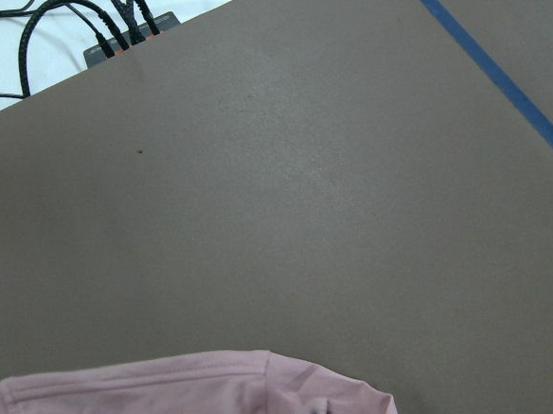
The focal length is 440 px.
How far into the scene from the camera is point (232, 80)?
0.288 meters

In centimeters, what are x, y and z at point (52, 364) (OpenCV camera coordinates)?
(-11.6, 8.2, 22.9)

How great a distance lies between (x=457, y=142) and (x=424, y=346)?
12.0cm

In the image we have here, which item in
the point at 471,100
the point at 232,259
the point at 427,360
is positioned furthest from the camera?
the point at 471,100

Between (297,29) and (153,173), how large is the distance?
0.138 meters

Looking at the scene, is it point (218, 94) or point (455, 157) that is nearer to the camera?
point (455, 157)

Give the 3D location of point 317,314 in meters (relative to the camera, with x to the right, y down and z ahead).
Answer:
(0.021, 0.056, 0.227)

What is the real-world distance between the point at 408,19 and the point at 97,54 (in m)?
0.278

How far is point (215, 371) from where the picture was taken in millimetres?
218

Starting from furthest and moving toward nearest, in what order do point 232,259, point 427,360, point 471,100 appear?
point 471,100, point 232,259, point 427,360

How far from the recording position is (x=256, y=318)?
0.751 ft

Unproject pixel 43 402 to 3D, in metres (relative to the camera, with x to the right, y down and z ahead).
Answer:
(-0.117, 0.098, 0.221)

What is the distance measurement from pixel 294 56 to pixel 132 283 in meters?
0.176

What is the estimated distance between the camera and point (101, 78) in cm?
29.8

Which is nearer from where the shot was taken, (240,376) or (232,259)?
(240,376)

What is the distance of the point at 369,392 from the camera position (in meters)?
0.206

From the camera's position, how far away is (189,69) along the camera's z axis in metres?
0.295

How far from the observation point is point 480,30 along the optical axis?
0.939ft

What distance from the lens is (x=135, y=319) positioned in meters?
0.234

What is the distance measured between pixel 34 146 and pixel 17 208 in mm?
43

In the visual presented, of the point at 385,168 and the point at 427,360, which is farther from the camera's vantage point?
the point at 385,168

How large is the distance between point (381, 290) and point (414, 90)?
0.425 feet

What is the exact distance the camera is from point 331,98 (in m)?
0.277
